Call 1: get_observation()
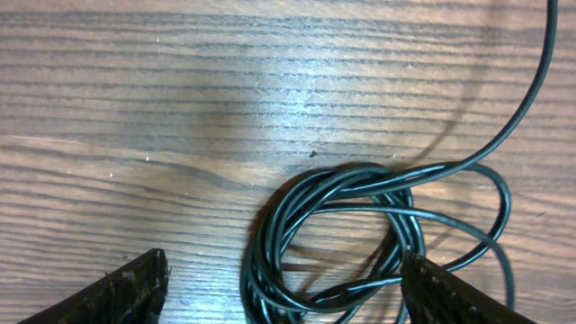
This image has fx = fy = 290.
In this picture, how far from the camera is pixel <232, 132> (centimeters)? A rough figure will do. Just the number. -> 15
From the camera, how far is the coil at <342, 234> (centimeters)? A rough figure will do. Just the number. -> 17
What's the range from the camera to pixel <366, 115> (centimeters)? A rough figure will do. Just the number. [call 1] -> 17
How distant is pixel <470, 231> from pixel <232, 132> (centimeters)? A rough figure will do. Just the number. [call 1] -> 16
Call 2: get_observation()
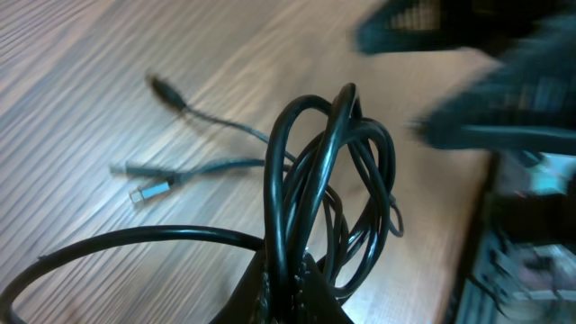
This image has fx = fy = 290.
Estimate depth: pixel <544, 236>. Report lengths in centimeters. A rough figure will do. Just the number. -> 32
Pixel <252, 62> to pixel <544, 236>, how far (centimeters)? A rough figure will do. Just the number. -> 37
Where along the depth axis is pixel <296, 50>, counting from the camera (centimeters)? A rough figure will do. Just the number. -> 35
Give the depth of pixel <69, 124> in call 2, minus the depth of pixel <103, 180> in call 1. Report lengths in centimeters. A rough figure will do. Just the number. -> 9
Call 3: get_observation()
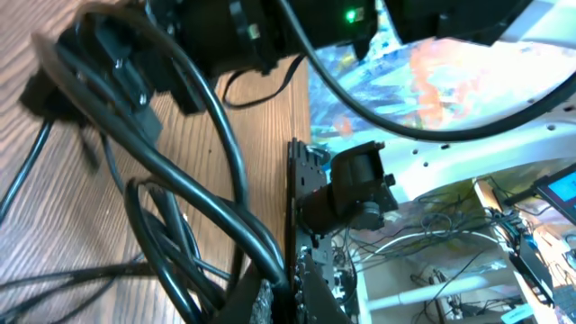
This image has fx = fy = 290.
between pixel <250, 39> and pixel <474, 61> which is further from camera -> pixel <474, 61>
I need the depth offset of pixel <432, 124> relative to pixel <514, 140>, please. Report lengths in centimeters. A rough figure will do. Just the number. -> 74
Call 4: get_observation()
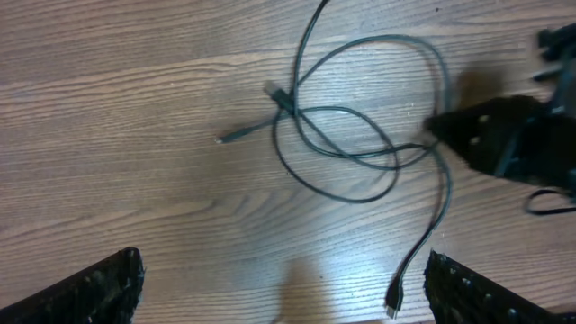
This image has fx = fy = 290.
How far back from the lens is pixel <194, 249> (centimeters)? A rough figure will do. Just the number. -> 36
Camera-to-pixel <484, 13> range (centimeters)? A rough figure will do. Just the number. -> 32
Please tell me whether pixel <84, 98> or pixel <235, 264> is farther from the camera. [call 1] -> pixel <235, 264>
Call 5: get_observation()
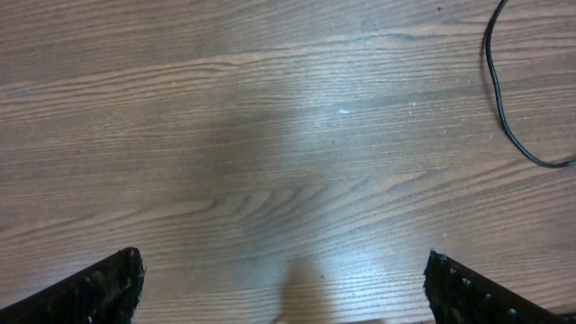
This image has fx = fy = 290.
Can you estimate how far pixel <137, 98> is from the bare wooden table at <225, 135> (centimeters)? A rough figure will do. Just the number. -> 11
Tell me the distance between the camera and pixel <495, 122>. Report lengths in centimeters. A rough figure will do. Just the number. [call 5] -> 33
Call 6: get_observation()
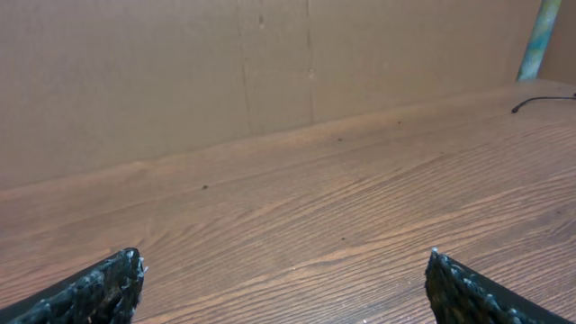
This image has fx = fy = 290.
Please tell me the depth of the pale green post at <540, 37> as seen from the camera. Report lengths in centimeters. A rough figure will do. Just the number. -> 83
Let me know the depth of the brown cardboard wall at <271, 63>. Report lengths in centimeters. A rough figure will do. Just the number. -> 60
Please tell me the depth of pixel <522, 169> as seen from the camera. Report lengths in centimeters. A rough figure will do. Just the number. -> 45
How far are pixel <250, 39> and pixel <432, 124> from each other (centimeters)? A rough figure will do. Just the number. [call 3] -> 100
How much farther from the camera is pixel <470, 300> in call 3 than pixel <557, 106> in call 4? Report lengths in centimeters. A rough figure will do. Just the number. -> 188
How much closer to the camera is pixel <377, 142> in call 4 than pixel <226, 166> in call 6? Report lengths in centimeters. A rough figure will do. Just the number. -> 19
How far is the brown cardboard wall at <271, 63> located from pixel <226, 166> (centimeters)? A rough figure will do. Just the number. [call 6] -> 24
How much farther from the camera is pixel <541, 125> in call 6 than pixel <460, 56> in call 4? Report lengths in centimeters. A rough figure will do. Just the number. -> 26
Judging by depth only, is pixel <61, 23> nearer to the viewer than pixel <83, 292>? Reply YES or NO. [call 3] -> NO
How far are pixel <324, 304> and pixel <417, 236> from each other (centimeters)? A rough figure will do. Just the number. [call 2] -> 33
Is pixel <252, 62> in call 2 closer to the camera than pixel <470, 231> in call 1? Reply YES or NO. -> NO
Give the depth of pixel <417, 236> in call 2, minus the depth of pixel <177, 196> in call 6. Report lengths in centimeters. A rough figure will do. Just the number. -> -11
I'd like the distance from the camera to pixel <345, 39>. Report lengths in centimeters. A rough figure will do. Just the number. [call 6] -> 63
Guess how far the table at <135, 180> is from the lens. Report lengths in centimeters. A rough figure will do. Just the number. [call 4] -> 35
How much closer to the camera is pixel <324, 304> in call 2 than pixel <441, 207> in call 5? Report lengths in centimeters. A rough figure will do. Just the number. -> 29
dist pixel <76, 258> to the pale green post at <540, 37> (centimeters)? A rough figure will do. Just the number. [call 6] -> 119
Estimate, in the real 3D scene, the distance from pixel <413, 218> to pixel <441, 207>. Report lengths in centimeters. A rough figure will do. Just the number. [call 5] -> 4
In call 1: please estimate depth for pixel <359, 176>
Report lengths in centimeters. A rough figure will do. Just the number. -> 16
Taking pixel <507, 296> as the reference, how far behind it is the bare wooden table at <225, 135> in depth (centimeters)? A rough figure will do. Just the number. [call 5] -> 27
